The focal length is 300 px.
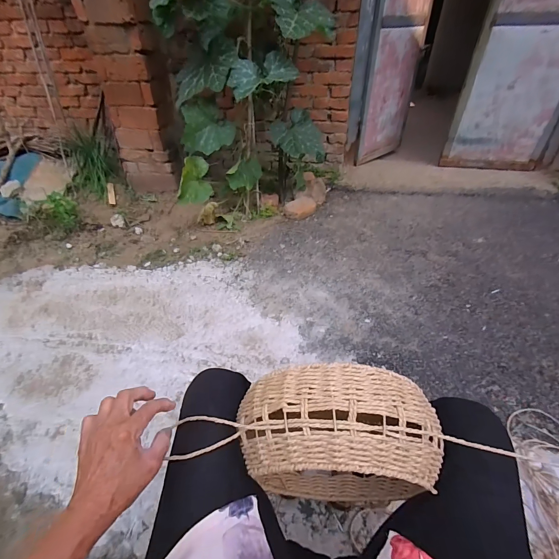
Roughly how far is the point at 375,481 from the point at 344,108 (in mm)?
2147

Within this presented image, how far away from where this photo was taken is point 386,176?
2.344 meters

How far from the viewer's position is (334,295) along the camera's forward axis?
1359 mm

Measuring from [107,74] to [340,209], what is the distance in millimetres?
1601

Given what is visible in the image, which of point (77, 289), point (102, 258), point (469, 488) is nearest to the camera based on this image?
point (469, 488)

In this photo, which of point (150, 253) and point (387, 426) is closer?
point (387, 426)

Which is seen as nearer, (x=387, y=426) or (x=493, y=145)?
(x=387, y=426)

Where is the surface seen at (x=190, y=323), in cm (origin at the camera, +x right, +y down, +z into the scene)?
(-35.8, 17.8, 122.3)

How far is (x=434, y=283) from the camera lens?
1434 millimetres

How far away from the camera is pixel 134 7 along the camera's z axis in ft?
5.325

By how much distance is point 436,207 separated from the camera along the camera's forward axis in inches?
77.33

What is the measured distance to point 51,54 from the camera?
1.996 meters

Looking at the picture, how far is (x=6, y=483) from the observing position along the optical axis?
800mm

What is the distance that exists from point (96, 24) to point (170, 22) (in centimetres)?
65.9

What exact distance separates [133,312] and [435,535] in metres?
1.204

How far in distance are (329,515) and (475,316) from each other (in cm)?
96.8

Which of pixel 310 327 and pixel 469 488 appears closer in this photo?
pixel 469 488

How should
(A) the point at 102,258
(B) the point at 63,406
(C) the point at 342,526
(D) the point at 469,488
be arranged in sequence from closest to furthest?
(D) the point at 469,488
(C) the point at 342,526
(B) the point at 63,406
(A) the point at 102,258

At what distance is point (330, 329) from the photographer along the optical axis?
3.918 ft

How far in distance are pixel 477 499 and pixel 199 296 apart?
113.6 centimetres

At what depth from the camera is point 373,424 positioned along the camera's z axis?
14.17 inches

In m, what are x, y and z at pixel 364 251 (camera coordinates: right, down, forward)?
(0.449, -0.147, 1.618)

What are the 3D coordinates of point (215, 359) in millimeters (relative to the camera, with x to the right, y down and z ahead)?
(-229, 286, 1088)
